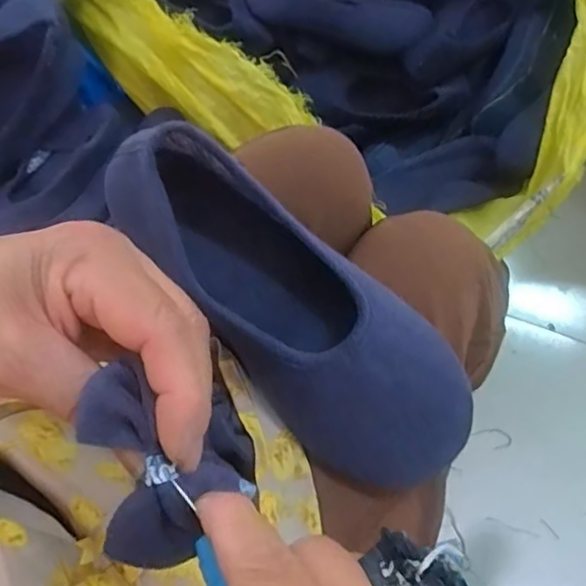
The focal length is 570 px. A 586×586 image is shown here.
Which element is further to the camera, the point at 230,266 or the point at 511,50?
the point at 511,50

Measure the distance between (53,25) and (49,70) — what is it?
0.046m

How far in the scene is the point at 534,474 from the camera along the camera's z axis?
0.781m

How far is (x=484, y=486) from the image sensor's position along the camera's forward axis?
0.786 meters

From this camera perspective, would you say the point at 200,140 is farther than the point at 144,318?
Yes

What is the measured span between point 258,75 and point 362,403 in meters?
0.432

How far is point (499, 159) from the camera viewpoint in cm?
76.5

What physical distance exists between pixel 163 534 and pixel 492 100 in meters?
0.796

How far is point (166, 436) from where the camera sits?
192 millimetres

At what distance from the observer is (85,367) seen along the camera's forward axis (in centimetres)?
20.7

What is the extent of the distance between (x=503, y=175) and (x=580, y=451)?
0.392 m

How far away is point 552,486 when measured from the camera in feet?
2.536

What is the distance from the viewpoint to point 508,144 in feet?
2.488

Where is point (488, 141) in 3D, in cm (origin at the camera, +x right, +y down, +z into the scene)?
(26.6, -20.7, 77.5)

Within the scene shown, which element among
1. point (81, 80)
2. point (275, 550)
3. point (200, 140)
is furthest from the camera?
point (81, 80)

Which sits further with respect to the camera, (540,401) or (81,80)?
(540,401)

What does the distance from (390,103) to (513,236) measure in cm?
30.3

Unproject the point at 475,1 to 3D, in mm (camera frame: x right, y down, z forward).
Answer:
(258, -413, 805)

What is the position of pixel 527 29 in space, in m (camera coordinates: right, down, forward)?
(0.326, -0.368, 0.792)

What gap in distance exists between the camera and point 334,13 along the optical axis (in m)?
0.826

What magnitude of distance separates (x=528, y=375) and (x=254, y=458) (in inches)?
24.32

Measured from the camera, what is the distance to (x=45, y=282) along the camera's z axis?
0.650 ft

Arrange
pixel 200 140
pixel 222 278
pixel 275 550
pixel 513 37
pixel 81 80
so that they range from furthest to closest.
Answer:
pixel 513 37 → pixel 81 80 → pixel 222 278 → pixel 200 140 → pixel 275 550
